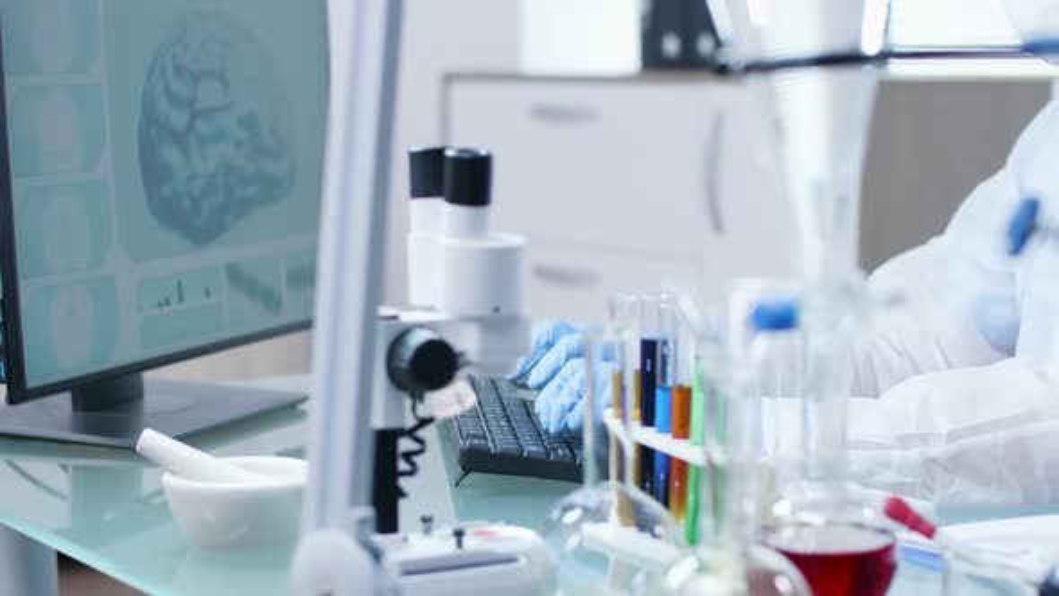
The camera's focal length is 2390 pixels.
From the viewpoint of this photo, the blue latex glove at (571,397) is 2.19 metres away.
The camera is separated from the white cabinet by 4.69 metres.
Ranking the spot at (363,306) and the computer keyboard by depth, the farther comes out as the computer keyboard.
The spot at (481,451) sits 2.14 metres from the camera.
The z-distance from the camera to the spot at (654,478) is 1.86 metres.
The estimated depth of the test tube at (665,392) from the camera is 1.84 metres.
